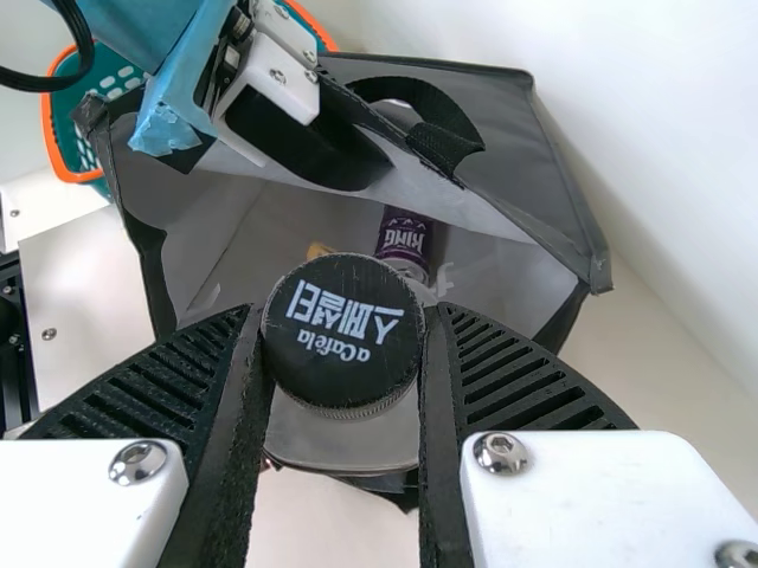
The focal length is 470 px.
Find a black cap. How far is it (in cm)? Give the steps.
Location: (344, 316)
Edges: (342, 253), (342, 417)
Size in pixels = 417 - 253 = 164 px
Physical size ≈ 3.8 cm
Distance = focal length · physical size / size in pixels = 470 · 3.8 / 164 = 10.9 cm
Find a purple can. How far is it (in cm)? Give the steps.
Location: (404, 247)
Edges: (379, 238), (430, 251)
Size in pixels = √((430 - 379)² + (251 - 238)²) = 53 px
Physical size ≈ 4.8 cm
Distance = focal length · physical size / size in pixels = 470 · 4.8 / 53 = 42.6 cm
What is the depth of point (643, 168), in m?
0.412
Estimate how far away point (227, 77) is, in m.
0.186
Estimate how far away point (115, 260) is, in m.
0.530
